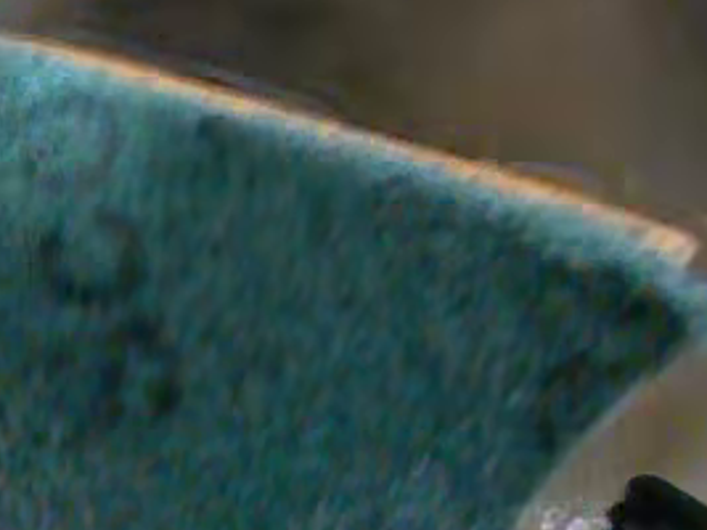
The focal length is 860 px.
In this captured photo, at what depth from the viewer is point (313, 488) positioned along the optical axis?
0.238 feet

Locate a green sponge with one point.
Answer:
[221,374]

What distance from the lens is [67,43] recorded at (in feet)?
0.28

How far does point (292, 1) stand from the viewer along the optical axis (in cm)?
8.8

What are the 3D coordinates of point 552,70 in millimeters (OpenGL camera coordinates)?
(21, 21, -96)

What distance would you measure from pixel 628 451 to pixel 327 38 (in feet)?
0.20

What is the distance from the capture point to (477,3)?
0.09 metres

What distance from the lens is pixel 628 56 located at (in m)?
0.10

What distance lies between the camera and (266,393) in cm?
7.0

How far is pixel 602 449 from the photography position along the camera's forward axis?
0.11m

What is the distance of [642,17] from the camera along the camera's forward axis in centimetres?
9.6

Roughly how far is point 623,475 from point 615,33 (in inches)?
2.03

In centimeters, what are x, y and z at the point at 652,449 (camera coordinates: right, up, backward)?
(3.5, -2.2, -10.8)
